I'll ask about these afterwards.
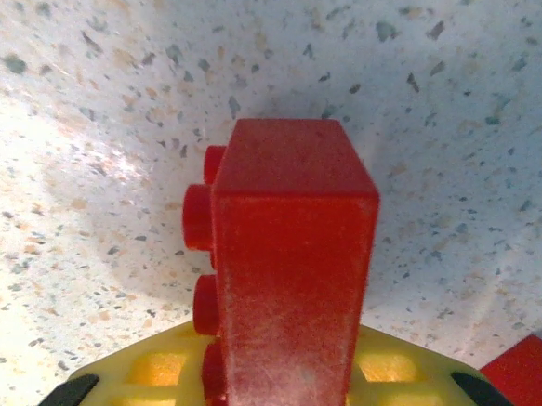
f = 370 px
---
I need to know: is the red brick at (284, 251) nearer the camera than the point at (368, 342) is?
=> yes
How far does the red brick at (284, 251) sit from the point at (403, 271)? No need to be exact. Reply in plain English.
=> Looks like 62 mm.
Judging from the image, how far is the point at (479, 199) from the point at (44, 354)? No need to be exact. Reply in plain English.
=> Approximately 127 mm.
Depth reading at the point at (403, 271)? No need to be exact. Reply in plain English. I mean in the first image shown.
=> Looks like 98 mm.
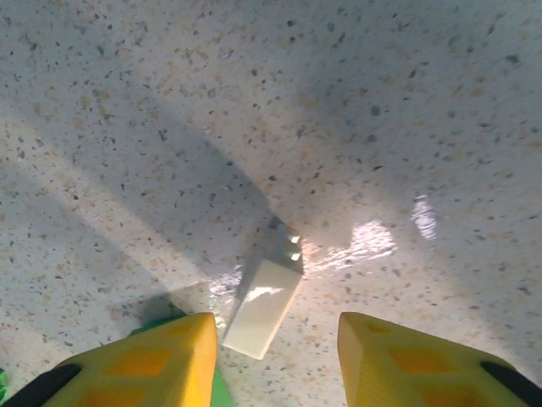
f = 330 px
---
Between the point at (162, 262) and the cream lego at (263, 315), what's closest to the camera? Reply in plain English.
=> The cream lego at (263, 315) is closer to the camera.
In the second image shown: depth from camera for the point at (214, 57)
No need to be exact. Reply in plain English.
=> Close to 122 mm.
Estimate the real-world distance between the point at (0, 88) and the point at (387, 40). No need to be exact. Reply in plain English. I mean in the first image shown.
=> Estimated: 76 mm.
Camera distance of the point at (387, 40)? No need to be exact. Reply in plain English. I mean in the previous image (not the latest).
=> Maybe 70 mm.
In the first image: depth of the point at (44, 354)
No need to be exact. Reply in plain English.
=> Depth: 106 mm.
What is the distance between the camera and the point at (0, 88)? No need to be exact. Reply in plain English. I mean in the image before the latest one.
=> I'd say 70 mm.
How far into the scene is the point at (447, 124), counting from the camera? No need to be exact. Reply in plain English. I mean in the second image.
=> The point at (447, 124) sits about 124 mm away.
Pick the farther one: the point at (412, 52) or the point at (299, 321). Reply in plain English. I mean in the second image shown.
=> The point at (299, 321) is farther.
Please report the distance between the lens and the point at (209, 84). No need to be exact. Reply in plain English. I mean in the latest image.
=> About 125 mm from the camera.
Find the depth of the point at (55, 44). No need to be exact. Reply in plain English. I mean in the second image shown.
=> 124 mm from the camera.
